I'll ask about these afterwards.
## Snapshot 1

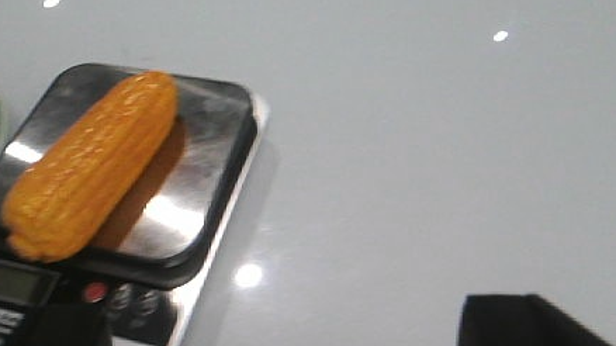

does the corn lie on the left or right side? Left
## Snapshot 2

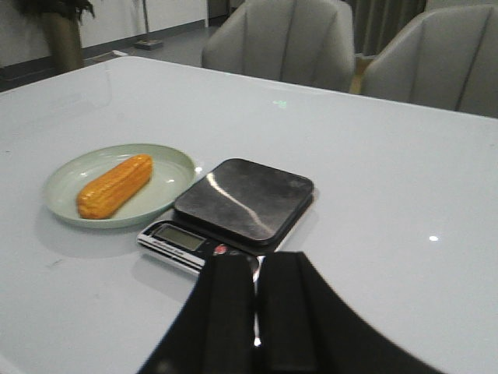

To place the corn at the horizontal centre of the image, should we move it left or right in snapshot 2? Right
